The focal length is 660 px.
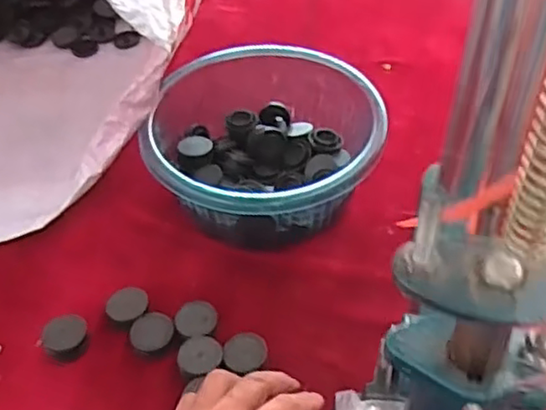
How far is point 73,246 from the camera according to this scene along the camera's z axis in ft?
1.94

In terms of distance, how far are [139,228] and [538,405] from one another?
1.289ft

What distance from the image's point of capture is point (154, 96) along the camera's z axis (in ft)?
1.85

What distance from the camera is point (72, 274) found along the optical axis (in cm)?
57.1

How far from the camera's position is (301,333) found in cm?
52.8

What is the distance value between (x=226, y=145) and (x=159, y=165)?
0.367 ft

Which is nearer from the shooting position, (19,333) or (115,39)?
(19,333)

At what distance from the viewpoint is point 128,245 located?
59.2cm

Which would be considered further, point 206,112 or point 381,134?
point 206,112

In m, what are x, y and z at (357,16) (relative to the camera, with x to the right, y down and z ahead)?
(0.110, -0.244, 0.852)

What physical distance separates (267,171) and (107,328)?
0.730ft

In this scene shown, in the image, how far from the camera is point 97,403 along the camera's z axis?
19.11 inches

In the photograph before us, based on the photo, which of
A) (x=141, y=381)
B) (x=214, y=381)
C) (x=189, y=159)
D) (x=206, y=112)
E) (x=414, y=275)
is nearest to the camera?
(x=414, y=275)

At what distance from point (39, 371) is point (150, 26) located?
0.28m

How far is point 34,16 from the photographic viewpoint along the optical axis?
824 mm

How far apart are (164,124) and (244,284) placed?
0.17m

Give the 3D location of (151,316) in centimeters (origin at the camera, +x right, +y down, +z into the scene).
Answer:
(-9.6, 8.8, 52.5)

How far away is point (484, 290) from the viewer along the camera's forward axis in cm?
23.5

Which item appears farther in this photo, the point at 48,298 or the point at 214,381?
the point at 48,298

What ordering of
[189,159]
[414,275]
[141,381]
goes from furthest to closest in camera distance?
[189,159], [141,381], [414,275]

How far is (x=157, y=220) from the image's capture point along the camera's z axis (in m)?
0.61

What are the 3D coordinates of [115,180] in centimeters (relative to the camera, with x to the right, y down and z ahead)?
(-14.8, -2.3, 62.4)

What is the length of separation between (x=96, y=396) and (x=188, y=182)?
179mm
